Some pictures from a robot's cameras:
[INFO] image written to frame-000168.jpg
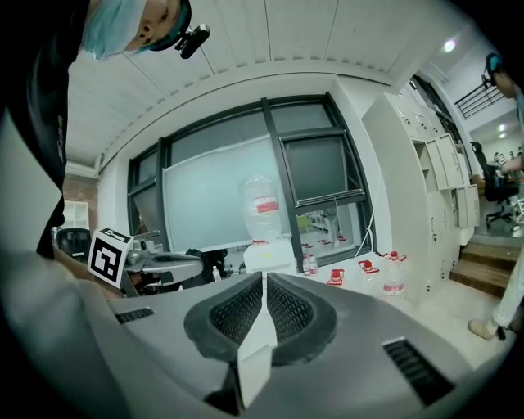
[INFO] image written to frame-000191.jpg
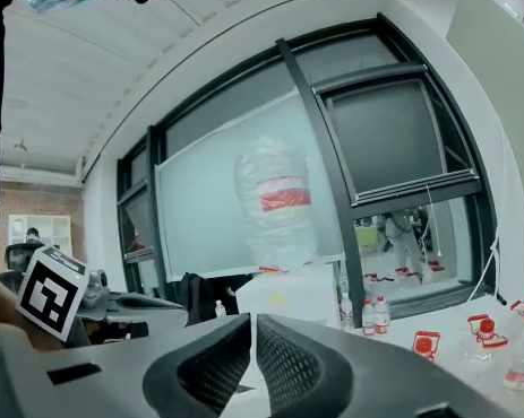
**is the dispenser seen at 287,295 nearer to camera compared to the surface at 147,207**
Yes.

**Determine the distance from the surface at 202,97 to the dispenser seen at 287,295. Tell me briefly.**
2.00 m

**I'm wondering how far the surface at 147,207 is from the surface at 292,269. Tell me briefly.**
About 1.93 m.

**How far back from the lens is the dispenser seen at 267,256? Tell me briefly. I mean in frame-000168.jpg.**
0.72 m from the camera.

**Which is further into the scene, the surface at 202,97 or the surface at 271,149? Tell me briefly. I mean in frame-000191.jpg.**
The surface at 202,97 is farther.

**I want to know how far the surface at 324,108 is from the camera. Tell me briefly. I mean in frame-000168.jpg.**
Roughly 1.49 m.

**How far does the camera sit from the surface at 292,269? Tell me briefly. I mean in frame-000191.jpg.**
It's about 0.52 m away.

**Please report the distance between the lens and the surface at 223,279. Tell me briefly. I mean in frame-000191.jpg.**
Its depth is about 1.38 m.

